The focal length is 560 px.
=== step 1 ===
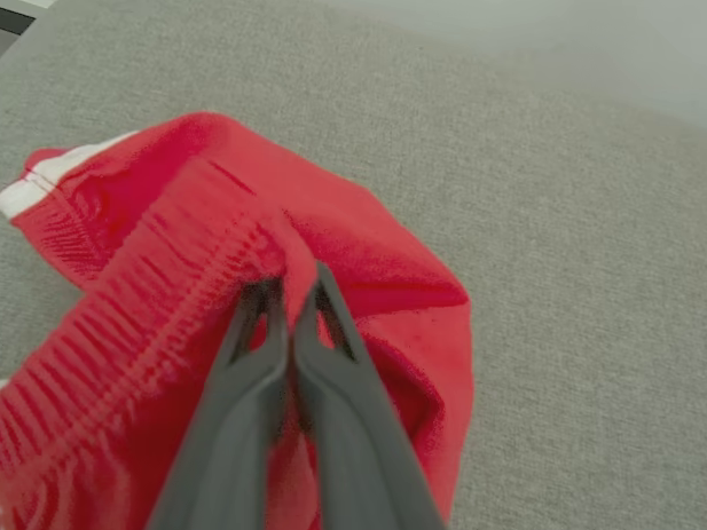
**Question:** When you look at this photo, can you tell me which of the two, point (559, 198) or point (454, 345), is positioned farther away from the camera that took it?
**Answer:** point (559, 198)

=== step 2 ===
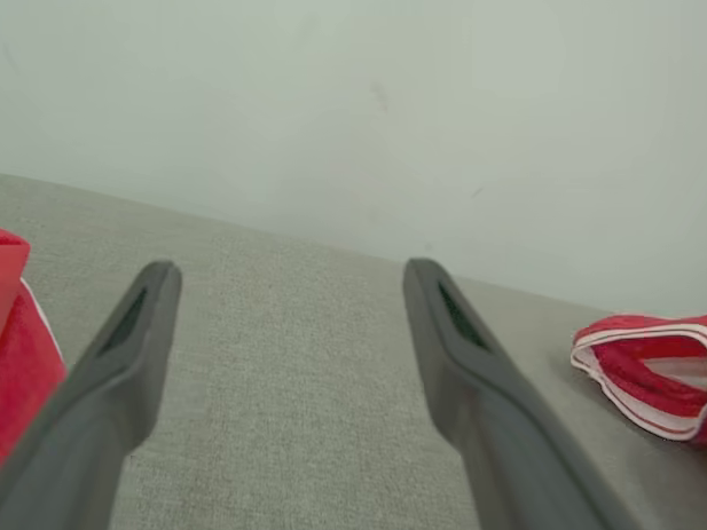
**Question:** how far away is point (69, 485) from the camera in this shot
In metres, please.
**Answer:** approximately 0.063 metres

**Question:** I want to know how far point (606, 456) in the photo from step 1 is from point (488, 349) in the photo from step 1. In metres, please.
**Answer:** approximately 0.052 metres

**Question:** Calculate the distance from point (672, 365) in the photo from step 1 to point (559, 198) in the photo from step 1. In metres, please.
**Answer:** approximately 0.083 metres

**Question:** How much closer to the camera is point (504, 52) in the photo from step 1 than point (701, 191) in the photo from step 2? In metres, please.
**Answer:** 0.168 metres

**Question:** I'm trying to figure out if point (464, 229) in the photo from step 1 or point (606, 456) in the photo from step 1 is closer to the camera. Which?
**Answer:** point (606, 456) in the photo from step 1

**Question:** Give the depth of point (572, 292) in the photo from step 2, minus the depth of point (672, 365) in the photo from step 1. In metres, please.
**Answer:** 0.580 metres

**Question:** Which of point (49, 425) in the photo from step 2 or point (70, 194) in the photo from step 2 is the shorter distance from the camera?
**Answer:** point (49, 425) in the photo from step 2

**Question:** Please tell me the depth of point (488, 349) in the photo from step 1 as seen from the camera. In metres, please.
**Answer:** approximately 0.225 metres

